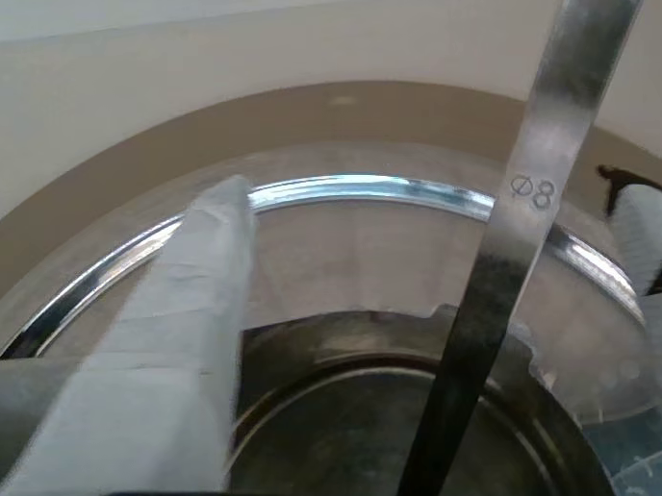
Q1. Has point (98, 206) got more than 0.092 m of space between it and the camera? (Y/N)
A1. Y.

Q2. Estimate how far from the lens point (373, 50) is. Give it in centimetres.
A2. 23.4 cm from the camera.

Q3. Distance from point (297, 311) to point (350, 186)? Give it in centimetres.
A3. About 4.4 cm.

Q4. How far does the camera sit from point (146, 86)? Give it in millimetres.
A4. 238 mm.

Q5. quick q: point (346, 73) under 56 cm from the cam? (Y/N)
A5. Y.

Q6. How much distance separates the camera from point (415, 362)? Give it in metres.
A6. I'd say 0.184 m.

